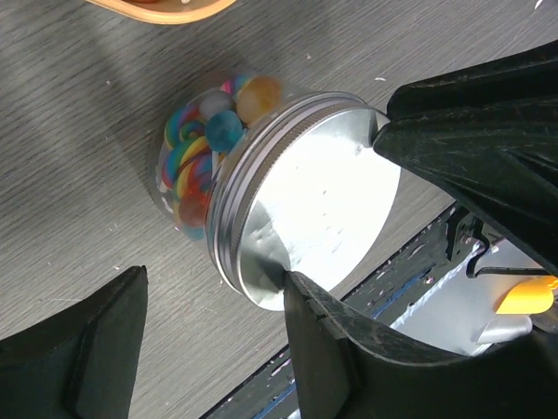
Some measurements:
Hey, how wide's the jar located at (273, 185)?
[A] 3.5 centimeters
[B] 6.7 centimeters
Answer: [B]
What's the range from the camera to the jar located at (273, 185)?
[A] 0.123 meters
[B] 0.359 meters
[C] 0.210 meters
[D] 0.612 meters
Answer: [A]
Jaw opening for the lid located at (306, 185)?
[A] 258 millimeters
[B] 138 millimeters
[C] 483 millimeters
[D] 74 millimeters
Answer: [D]
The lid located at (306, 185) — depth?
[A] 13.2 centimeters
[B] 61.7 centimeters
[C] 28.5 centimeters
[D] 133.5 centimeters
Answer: [A]
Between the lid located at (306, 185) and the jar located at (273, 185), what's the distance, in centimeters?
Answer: 1.5 centimeters
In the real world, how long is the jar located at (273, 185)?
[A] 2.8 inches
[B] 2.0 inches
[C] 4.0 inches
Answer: [C]
